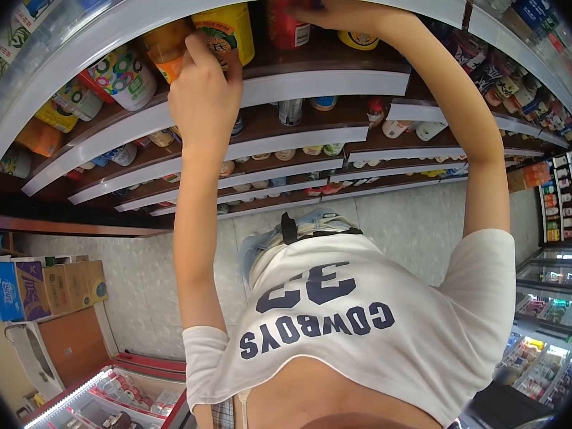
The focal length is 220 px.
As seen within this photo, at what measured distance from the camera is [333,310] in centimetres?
21.9

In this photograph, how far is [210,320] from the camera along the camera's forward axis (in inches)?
10.77

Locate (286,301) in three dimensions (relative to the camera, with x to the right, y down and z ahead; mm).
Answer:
(1, 105, 251)

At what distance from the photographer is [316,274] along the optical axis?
11.64 inches

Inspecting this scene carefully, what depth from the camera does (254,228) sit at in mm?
1482

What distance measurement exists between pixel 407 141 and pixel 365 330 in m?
0.73

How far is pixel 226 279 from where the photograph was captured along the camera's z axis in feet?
4.88

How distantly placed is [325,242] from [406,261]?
139.0 cm

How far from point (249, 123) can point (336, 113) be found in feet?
0.63

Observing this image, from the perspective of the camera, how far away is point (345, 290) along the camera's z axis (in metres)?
0.23

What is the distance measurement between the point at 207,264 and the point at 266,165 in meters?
0.48

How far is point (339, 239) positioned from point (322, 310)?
0.17 meters

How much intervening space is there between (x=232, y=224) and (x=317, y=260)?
118.5 cm

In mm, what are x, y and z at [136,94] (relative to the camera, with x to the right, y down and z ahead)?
(-195, -157, 207)

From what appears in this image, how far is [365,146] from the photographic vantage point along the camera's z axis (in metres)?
0.69

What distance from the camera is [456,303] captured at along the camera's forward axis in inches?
5.94

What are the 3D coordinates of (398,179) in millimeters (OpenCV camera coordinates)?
(758, -234, 1331)

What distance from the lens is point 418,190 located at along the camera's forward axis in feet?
4.87
